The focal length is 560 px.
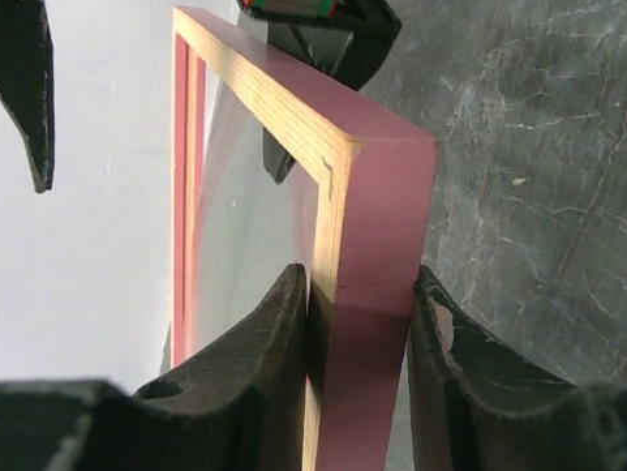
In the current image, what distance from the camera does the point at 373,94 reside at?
30.2 centimetres

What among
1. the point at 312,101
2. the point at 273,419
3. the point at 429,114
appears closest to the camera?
the point at 273,419

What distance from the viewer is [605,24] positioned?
16.4 centimetres

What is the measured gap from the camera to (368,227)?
11.2cm

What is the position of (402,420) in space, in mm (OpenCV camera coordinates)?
(39, 81, 248)

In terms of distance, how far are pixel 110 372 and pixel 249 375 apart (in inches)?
31.22

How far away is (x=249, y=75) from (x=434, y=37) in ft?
0.378

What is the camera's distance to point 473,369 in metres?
0.080

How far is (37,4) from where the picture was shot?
151 millimetres

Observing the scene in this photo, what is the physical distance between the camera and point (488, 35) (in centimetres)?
21.6

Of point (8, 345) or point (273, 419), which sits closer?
point (273, 419)

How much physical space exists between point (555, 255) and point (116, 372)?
0.748 metres

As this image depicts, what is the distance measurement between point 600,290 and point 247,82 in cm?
12.5

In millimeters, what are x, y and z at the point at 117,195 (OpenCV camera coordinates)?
(-228, -49, 685)

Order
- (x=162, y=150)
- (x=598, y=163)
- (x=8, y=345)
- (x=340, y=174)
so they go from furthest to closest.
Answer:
(x=8, y=345) → (x=162, y=150) → (x=598, y=163) → (x=340, y=174)

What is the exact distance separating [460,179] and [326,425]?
130 millimetres

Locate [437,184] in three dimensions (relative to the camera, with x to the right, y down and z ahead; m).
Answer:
(0.054, -0.022, 0.240)

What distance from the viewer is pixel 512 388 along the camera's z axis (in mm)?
71

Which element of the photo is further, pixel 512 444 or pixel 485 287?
pixel 485 287

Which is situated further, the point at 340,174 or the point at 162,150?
the point at 162,150

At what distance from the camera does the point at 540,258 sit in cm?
18.2

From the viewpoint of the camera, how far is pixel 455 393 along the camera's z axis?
6.9cm
